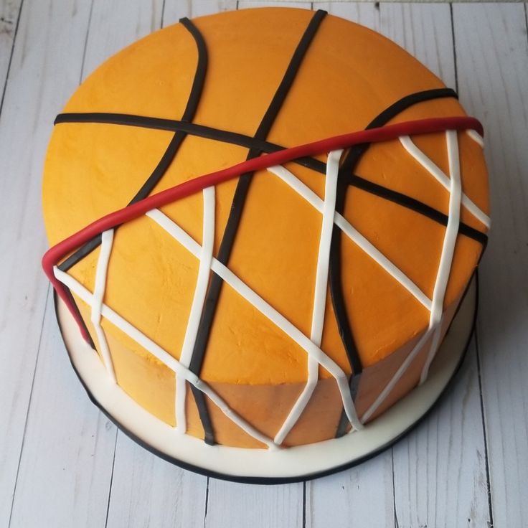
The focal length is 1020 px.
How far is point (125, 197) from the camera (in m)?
0.505
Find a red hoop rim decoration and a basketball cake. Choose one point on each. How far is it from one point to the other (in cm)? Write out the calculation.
Red hoop rim decoration: at (232, 173), depth ≈ 49.3 cm
Basketball cake: at (265, 241), depth ≈ 49.0 cm
Gap across the image ≈ 3.6 cm
Depth gap = 49.3 - 49.0 = 0.3 cm
Straight-line distance = √(gap across the image² + depth gap²) = √(3.6² + 0.3²) = 3.6 cm
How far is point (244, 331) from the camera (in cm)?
48.4
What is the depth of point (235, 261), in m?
0.488
